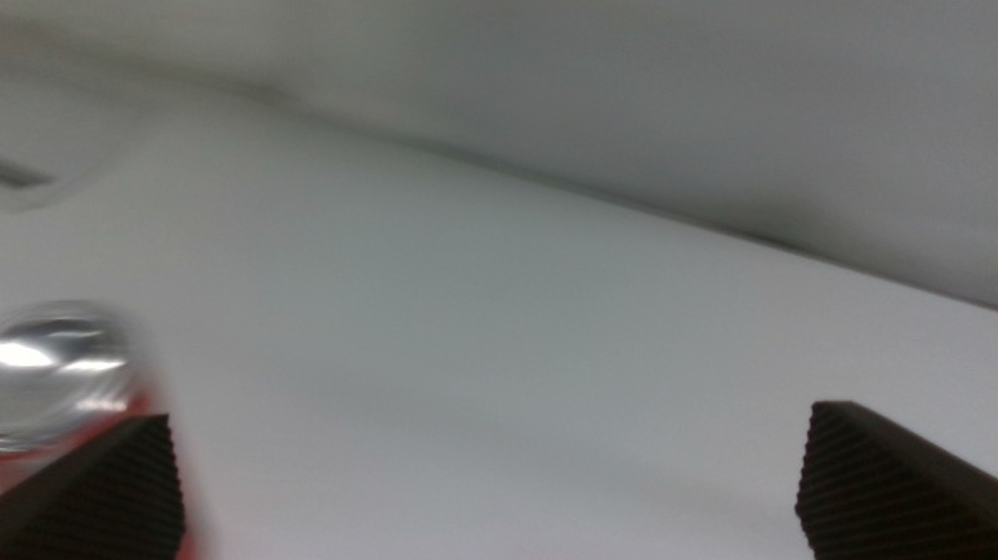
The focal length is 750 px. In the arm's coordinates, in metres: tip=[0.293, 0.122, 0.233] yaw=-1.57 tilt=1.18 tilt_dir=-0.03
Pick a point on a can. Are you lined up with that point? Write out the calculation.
Can: at (44, 378)
Spot straight below the gripper: below the image
Error right in the image ≈ -0.129 m
Error up in the image ≈ 0.078 m
Image right, in the arm's axes = (cos(yaw), sin(yaw)) = (cos(-1.57), sin(-1.57)) = (0.001, -1.000)
Image up, in the arm's axes = (-sin(yaw), cos(yaw)) = (1.000, 0.001)
Move = error right * image right + error up * image up = -0.129 * (0.001, -1.000) + 0.078 * (1.000, 0.001) = (0.078, 0.129) m
New position = tip + move = (0.293, 0.122) + (0.078, 0.129) = (0.371, 0.251) m
Distance to move = sqrt(0.078^2 + 0.129^2) = 0.151 m
Lined up (within 0.02 m)? 0.151 >= 0.02, so no
